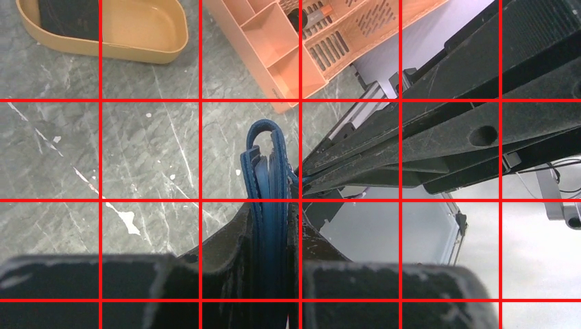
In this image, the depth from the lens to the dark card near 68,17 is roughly 0.36 metres.
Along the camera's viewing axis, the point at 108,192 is 0.38 metres out.
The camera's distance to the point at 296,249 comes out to 0.08 metres.
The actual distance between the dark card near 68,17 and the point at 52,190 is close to 0.21 metres.
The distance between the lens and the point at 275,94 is 0.54 metres.
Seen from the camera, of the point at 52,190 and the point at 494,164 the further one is the point at 52,190.
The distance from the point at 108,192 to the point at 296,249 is 0.38 metres.
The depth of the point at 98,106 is 0.39 metres.
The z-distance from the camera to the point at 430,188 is 0.17 metres.
